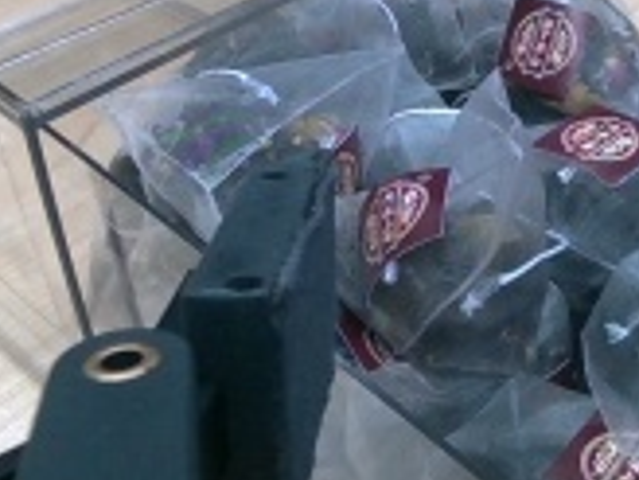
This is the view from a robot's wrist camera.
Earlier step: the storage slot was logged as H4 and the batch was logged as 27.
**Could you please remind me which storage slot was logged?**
H4

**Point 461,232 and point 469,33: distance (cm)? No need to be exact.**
9 centimetres

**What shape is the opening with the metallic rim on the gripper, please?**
Round

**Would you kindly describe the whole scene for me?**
Many see-through mesh bags with dark red printed tags are piled in a clear, dark-edged container. Dark gripper parts extend over them from the lower left, and a pale, wood-like surface is visible at the left.

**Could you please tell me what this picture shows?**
A dark gripper is reaching over a clear container filled with sheer mesh tea bags that have dark red tags.

